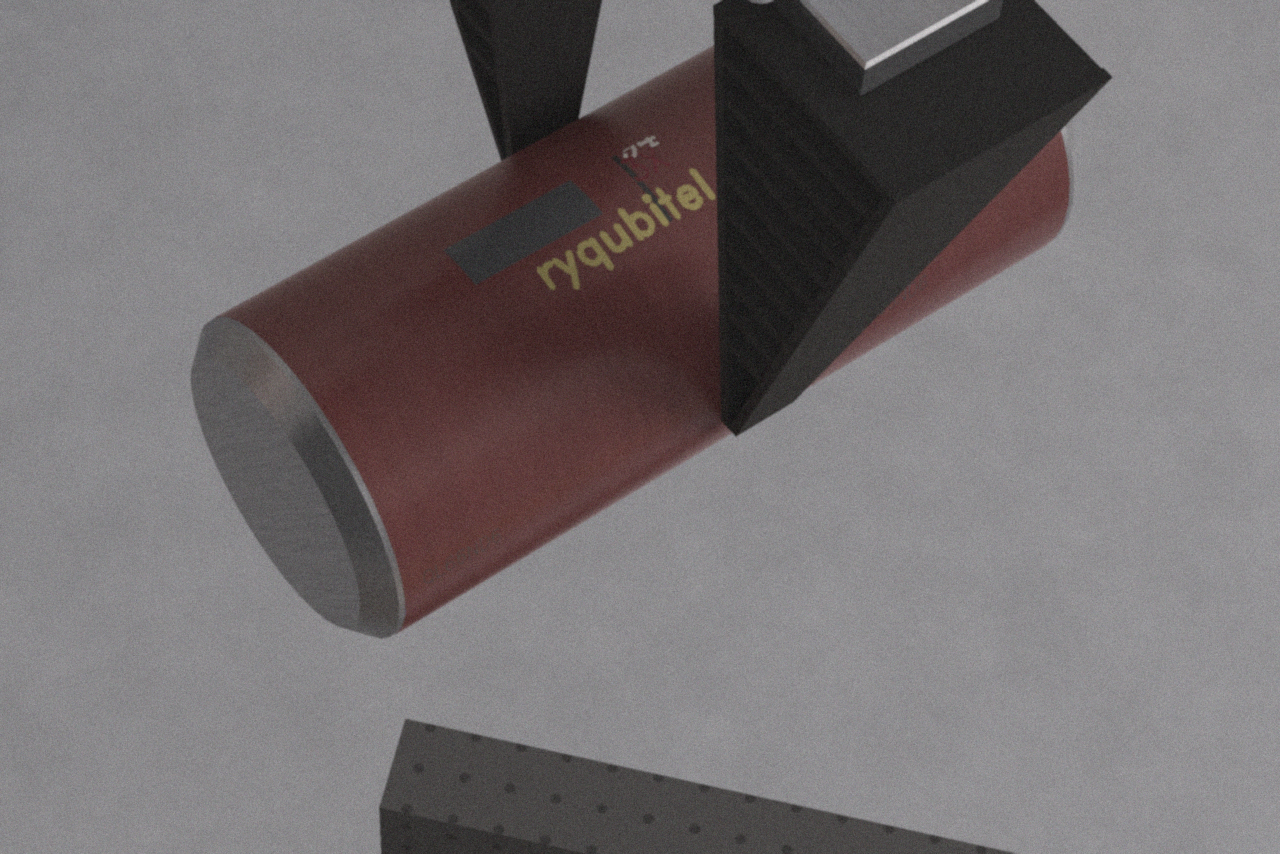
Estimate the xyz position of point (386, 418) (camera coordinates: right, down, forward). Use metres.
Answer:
(-0.035, -0.001, 0.470)

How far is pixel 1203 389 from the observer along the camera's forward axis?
6.911ft

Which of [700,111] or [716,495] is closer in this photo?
[700,111]

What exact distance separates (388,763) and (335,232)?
1.242 feet

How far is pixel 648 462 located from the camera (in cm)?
49.6

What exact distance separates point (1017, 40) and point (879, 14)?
19mm

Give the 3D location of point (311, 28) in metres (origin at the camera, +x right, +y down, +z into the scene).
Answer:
(-0.217, -0.263, 2.230)

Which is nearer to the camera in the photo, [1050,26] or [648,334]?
[1050,26]

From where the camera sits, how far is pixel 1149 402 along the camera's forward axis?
209.9 centimetres

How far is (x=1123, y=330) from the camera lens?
83.78 inches

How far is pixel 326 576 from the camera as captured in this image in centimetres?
48.8

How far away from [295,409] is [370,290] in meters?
0.022

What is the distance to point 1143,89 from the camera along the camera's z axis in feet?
7.331

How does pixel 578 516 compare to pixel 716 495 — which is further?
pixel 716 495

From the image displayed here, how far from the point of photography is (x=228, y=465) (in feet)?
1.652

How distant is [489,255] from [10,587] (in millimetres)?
1552

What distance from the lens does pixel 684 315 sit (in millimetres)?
488

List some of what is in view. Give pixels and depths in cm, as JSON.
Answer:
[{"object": "can", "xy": [516, 355], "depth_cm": 47.7}]
